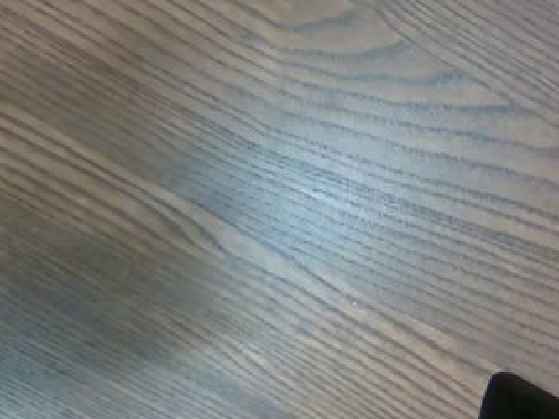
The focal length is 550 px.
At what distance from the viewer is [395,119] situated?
0.944ft

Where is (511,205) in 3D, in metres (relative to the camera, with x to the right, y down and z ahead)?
(0.116, -0.002, 0.303)

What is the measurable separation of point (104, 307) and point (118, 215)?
0.153 feet

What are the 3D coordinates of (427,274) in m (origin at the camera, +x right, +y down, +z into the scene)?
(0.074, 0.033, 0.295)

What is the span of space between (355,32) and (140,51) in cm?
10.7

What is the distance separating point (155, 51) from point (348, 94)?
98mm

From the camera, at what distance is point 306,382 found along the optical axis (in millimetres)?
285

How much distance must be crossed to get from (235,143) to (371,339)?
0.122 metres

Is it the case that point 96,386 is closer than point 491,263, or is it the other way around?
point 96,386

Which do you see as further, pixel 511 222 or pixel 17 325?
pixel 511 222

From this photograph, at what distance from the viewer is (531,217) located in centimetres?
30.5

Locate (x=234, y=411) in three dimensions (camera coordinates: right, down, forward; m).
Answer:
(-0.024, 0.103, 0.277)

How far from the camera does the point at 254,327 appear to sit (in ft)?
0.910

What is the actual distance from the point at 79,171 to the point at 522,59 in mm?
231

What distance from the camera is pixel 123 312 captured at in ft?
0.864

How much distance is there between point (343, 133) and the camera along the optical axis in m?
0.282

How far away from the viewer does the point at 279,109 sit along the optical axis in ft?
0.902

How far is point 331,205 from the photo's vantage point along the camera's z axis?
0.928ft

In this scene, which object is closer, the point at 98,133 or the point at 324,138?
the point at 98,133

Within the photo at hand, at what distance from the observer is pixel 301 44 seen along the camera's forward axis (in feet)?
0.906

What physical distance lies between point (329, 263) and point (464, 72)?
0.118 metres
